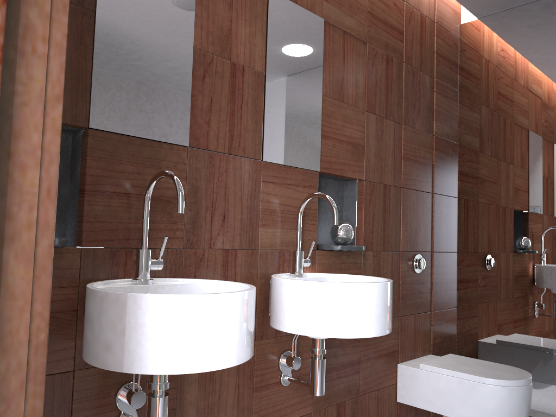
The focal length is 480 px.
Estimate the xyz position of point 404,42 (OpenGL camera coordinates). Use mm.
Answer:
(643, 841, -2442)

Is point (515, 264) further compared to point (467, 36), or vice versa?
point (467, 36)

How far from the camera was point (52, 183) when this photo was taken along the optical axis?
22.7 inches

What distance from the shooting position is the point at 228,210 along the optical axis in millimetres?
1616

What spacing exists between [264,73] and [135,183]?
0.67m

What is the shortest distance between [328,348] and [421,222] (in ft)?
3.03

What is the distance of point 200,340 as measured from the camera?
1032 mm

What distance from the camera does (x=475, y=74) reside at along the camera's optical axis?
2.80m

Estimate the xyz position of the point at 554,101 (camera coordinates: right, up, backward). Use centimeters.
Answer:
(143, 55, -249)

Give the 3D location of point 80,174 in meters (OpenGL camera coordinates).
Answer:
(-0.54, 0.09, -1.30)

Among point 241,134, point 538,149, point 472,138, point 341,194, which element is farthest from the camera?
point 472,138

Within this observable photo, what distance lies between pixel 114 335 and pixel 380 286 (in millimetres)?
828

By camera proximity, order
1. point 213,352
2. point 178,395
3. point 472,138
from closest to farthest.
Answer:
point 213,352 < point 178,395 < point 472,138

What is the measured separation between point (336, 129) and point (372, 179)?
329 mm

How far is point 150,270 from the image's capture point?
1.34 meters

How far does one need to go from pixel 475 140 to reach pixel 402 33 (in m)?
0.78

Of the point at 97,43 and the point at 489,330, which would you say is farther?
the point at 489,330

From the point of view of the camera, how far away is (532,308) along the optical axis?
2.49 m

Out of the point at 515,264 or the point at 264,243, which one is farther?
the point at 515,264

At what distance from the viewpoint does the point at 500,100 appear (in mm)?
2684

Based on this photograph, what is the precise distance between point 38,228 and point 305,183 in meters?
1.39

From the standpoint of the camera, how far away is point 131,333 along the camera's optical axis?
3.32ft

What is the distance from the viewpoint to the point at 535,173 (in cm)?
253
